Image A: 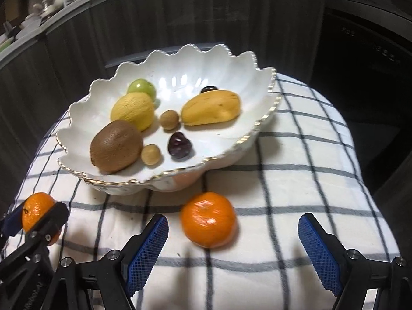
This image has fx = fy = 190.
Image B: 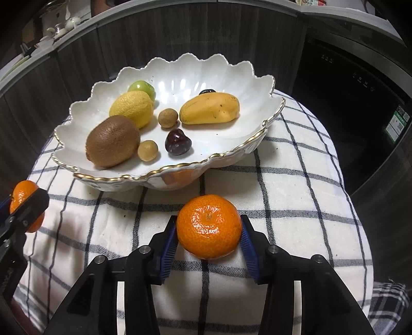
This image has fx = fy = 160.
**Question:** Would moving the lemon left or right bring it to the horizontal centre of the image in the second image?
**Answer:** right

